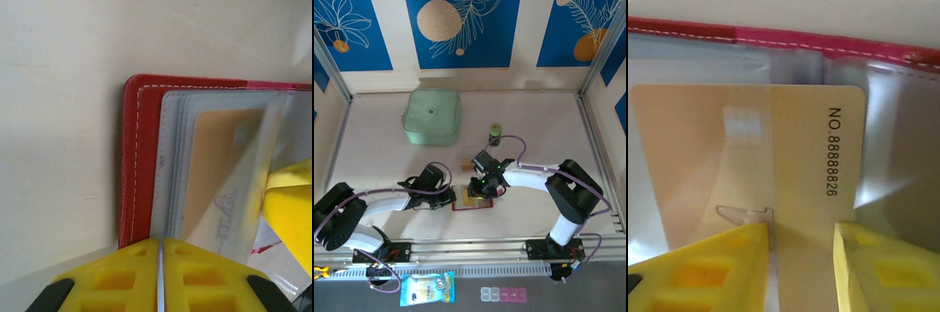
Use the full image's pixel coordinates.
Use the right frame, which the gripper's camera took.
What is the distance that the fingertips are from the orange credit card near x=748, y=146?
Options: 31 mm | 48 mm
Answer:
31 mm
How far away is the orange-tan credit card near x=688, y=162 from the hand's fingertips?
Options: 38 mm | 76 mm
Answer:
38 mm
